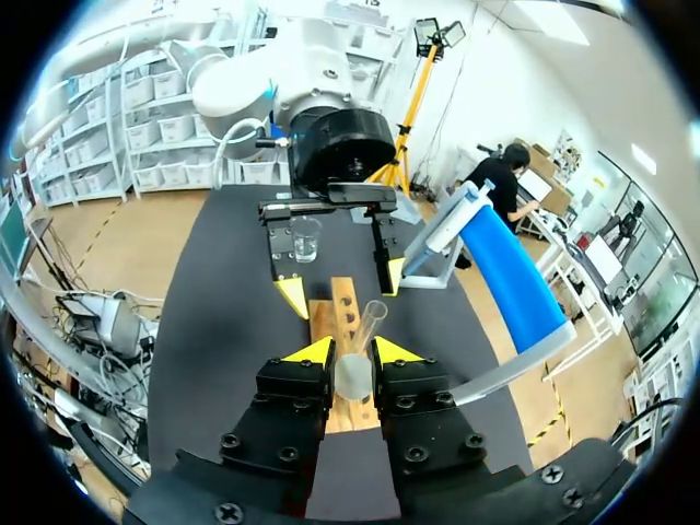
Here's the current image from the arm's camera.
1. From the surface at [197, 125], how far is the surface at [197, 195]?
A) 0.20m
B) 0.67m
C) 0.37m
B
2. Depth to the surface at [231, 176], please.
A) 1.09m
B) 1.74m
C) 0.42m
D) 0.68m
B
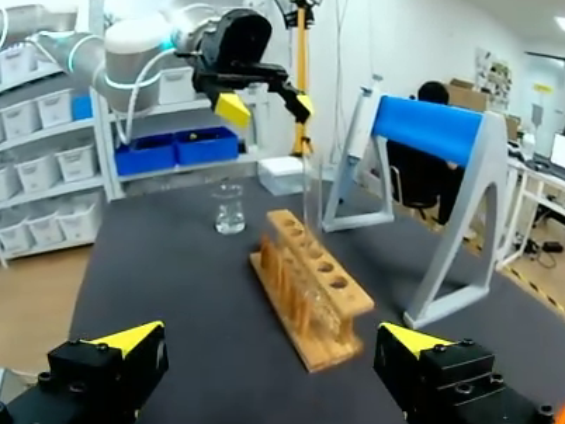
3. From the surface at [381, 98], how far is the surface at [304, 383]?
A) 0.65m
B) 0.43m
B
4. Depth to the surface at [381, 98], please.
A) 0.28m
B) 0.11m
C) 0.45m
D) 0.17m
C
